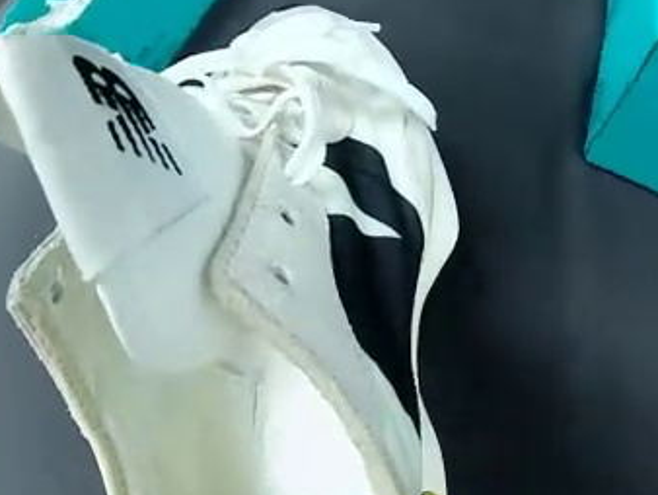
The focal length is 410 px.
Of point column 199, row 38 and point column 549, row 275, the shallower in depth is point column 549, row 275.
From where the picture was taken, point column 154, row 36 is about 351mm away.
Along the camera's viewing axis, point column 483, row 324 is 243mm out.
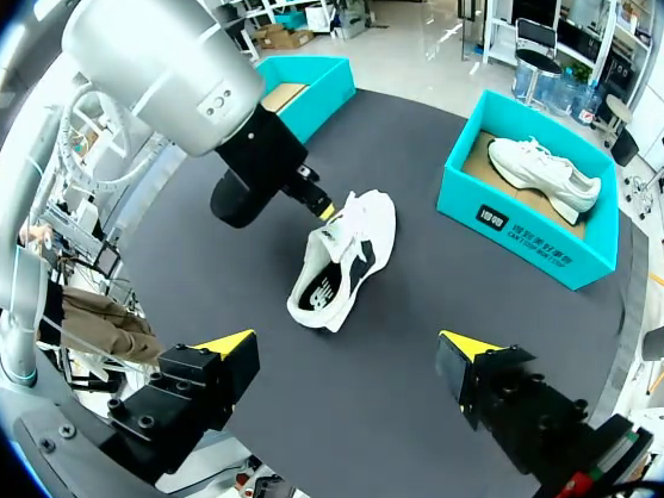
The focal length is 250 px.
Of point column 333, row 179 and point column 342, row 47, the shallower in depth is point column 333, row 179.
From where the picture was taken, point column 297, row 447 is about 380mm away.
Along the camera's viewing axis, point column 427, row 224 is 477mm out.
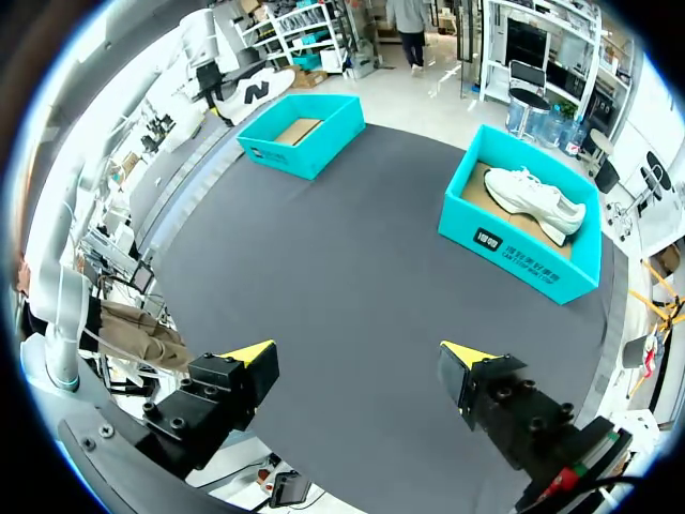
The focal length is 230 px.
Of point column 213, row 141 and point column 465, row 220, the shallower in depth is point column 465, row 220.
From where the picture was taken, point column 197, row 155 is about 1015mm away.
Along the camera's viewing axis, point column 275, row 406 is 416mm out.
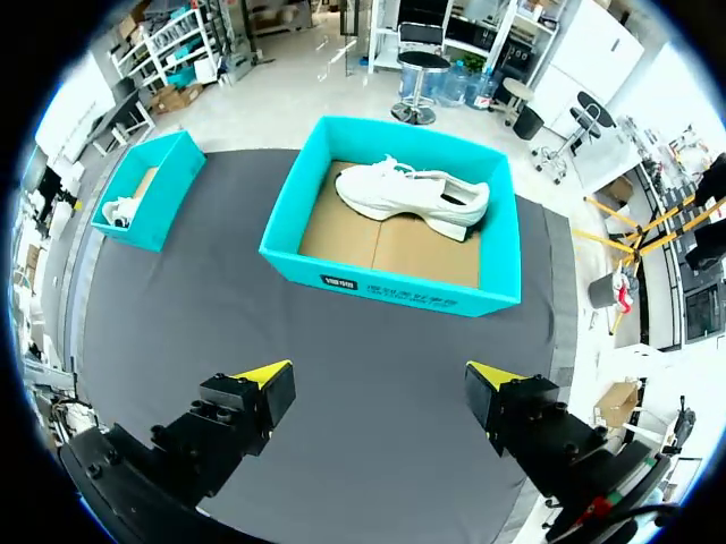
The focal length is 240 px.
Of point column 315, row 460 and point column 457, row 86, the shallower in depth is point column 315, row 460.
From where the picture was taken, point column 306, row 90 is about 1705mm away.
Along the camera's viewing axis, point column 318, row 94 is 1681mm out.
